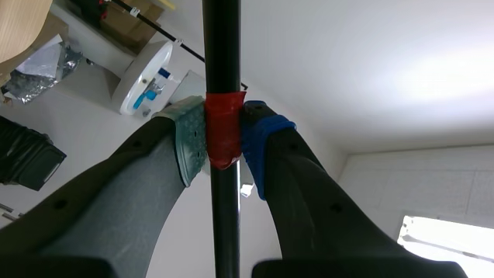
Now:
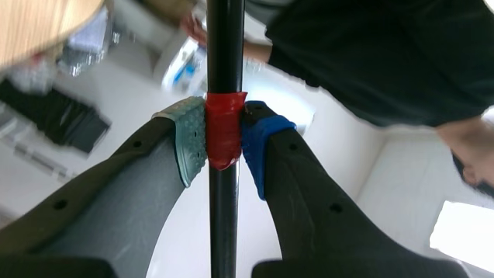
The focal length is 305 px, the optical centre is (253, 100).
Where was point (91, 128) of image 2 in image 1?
[42, 162]
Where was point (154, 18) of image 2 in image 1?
[112, 44]
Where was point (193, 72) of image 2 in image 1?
[154, 98]
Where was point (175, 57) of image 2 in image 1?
[135, 84]
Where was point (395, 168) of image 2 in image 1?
[357, 185]
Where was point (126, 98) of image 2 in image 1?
[82, 127]
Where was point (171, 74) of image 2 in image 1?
[131, 101]
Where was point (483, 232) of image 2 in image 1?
[440, 242]
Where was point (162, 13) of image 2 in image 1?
[120, 40]
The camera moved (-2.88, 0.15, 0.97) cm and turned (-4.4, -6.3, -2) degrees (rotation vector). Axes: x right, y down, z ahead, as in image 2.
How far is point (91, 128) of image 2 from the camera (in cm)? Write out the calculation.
In image 1: (42, 162)
Lens distortion: small
Without the rotation = (42, 162) rotated by (4.4, 6.3, 2) degrees = (89, 128)
Disparity in x = 89 - 91 = -2 px, too small to triangulate
Estimated depth ≈ 194.0 cm
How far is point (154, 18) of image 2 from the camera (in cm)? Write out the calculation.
In image 1: (112, 44)
Lens distortion: small
Without the rotation = (112, 44) rotated by (4.4, 6.3, 2) degrees = (151, 18)
Disparity in x = 151 - 154 = -3 px, too small to triangulate
Estimated depth ≈ 205.4 cm
